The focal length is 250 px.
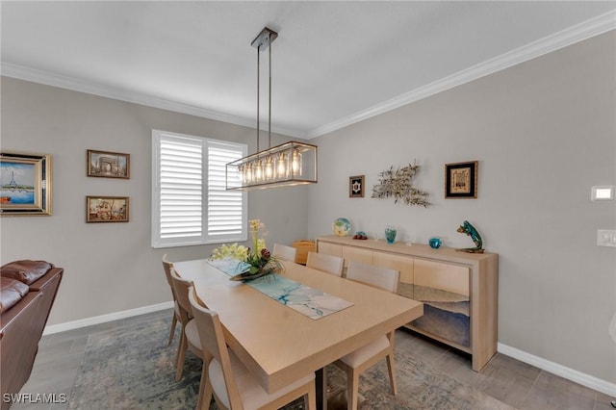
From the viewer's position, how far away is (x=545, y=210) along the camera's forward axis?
6.94ft

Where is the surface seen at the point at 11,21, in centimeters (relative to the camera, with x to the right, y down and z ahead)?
(-225, -139, 188)

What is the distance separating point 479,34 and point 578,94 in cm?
92

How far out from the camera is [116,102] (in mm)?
3014

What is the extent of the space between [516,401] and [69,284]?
14.1 feet

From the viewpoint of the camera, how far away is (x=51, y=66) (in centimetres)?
249

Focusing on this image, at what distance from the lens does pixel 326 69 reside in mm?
2545

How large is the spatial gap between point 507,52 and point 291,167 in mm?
2270

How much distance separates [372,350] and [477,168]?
2059 mm

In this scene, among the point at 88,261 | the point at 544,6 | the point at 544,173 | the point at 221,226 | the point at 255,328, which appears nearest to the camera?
the point at 255,328

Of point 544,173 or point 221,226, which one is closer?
point 544,173

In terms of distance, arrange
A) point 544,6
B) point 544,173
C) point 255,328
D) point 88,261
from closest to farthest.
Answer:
point 255,328
point 544,6
point 544,173
point 88,261

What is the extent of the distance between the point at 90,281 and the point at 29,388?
1.18 metres

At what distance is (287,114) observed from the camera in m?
3.76

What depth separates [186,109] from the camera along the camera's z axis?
11.3 ft

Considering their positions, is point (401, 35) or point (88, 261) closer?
point (401, 35)

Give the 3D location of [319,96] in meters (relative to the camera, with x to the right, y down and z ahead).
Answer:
(0.14, -1.39, 3.18)

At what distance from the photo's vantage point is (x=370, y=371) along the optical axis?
2109 mm

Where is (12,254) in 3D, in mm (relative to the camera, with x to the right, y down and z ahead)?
(-2985, 502, 2508)

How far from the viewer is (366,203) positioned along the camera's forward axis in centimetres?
364

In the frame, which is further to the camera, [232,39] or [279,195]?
[279,195]

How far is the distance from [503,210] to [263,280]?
7.59 feet

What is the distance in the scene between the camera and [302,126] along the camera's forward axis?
4.37m
